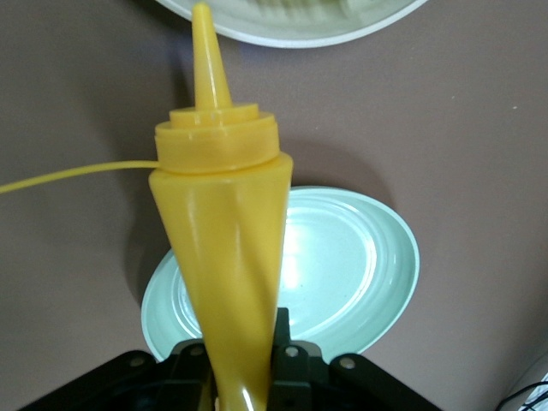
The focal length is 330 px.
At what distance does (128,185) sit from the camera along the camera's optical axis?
0.188 metres

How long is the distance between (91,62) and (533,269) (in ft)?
1.396

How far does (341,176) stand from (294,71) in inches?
2.95

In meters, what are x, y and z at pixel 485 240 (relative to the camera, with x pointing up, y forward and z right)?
(-0.030, 0.297, 0.189)

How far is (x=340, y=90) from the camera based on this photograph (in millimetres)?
187

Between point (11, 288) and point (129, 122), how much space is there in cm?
13.6

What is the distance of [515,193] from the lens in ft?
0.893

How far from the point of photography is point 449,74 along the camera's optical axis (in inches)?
7.85

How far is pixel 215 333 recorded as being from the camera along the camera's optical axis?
10.5 centimetres

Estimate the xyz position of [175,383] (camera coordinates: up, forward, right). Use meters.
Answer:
(-0.051, 0.095, -0.029)

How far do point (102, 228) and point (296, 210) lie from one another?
119 mm

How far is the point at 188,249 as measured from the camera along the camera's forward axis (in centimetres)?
9.3

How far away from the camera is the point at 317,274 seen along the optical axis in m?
0.257

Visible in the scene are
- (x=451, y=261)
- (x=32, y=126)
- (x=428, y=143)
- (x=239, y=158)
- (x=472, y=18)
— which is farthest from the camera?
(x=451, y=261)

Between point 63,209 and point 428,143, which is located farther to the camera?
point 428,143

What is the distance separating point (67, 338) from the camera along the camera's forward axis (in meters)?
0.239

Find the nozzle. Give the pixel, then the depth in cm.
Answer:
(206,51), 8.9 cm

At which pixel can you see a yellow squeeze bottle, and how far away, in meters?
(220, 257), 0.093 meters

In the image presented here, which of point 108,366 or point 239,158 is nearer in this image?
point 239,158
